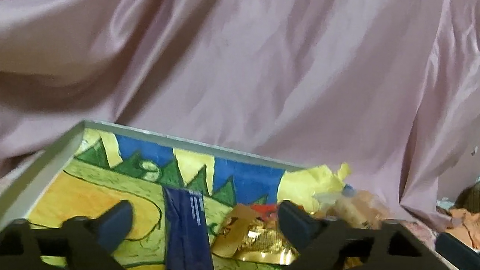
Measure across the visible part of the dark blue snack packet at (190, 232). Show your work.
Physical size ≈ 3.3 cm
Endpoints: (167, 233), (207, 232)
Apparent size = √((207 − 167)² + (233 − 232)²) = 40 px
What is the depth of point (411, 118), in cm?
48.5
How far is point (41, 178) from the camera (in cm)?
22.4
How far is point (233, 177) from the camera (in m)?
0.344
